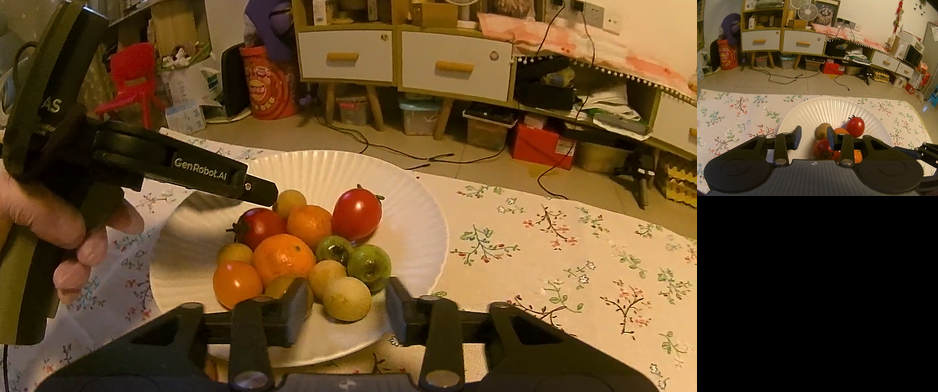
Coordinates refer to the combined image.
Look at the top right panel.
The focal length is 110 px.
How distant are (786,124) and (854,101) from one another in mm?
211

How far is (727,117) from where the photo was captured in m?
0.19

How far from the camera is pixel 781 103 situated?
25.2cm

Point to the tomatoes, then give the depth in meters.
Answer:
(856, 126), 0.187 meters

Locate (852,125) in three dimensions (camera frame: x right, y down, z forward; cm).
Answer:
(6.8, 4.0, 19.0)

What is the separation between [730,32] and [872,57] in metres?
1.47

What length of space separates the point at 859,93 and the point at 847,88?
5.04 inches

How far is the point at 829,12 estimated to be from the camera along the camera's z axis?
2.889ft

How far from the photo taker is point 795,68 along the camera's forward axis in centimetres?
106.3

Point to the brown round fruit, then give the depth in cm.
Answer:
(822, 131), 18.3 cm

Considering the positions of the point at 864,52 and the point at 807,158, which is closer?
the point at 807,158

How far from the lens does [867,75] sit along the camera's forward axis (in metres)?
1.11

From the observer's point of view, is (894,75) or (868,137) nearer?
(868,137)

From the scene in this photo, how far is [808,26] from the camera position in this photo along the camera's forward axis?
0.87 metres

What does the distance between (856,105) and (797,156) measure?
0.16 metres

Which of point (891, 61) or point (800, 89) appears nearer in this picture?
point (800, 89)

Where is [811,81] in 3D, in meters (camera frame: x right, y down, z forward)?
(-0.025, -0.192, 0.976)

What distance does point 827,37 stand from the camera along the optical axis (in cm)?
85.8

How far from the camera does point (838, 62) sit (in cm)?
108.6
